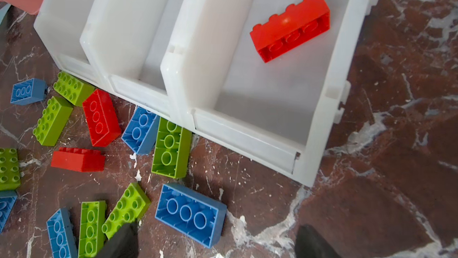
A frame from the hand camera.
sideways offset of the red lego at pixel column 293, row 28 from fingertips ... right by 6.9 cm
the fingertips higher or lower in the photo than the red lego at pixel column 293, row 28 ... lower
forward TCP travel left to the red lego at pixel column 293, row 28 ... 13.7 cm
